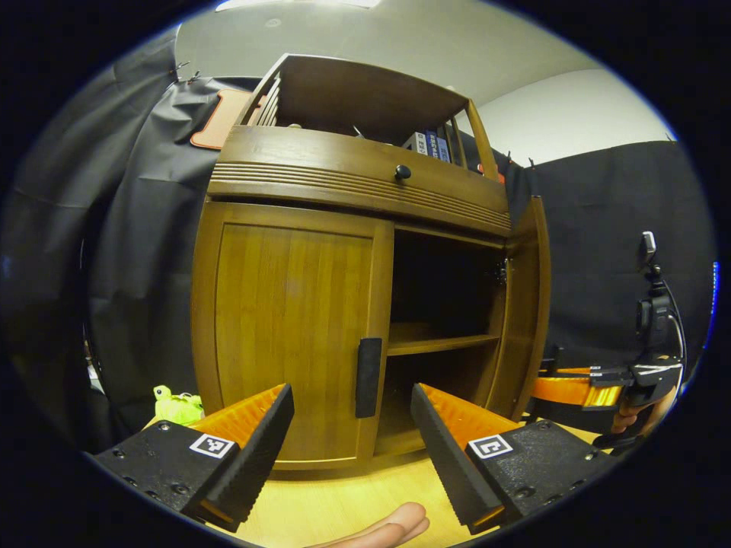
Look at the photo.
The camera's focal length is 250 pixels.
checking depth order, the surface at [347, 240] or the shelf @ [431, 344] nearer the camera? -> The surface at [347, 240].
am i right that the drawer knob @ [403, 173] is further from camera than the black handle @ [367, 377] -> Yes.
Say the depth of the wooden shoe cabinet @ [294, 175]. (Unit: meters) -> About 0.297 m.
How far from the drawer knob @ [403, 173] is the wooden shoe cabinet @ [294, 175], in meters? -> About 0.159 m.
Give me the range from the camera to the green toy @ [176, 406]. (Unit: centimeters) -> About 28.4 cm.
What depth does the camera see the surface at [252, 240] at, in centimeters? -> About 28.1 cm.
